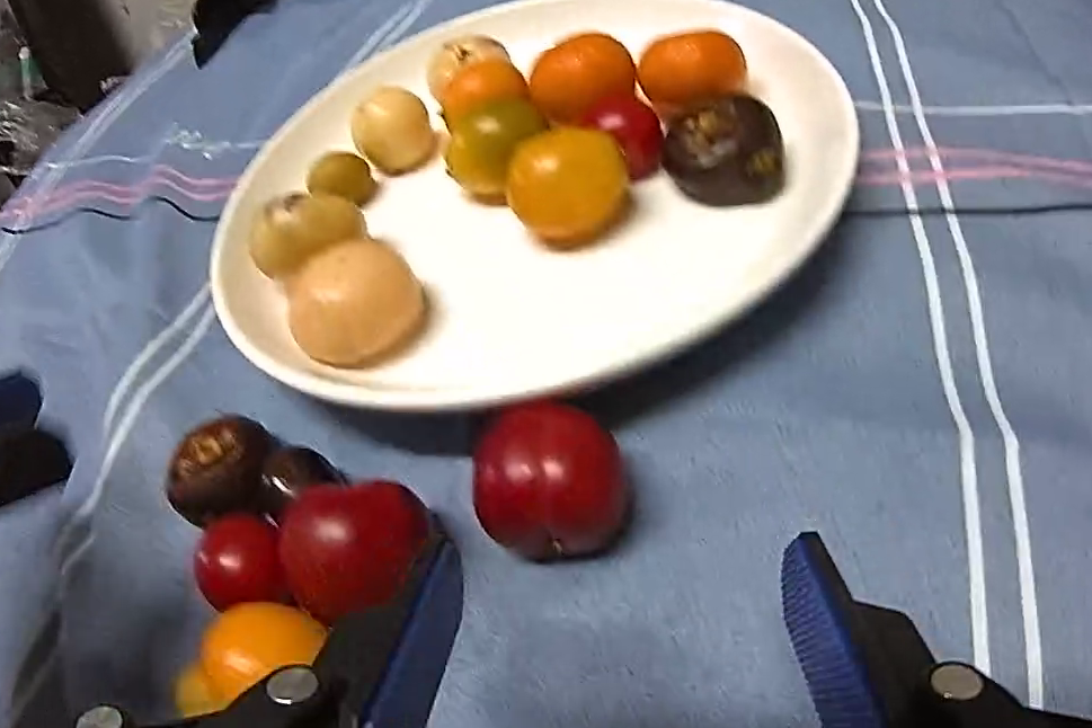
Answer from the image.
Does the width of the red apple near (550, 489) exceed 3 inches? Return a boolean. -> False
In terms of distance to the camera, which is greater: the orange fruit near (580, 71) or the dark fruit near (212, 473)? -> It would be the orange fruit.
Of the white plate and the red apple near (550, 489), which has the smaller depth? -> That would be the red apple.
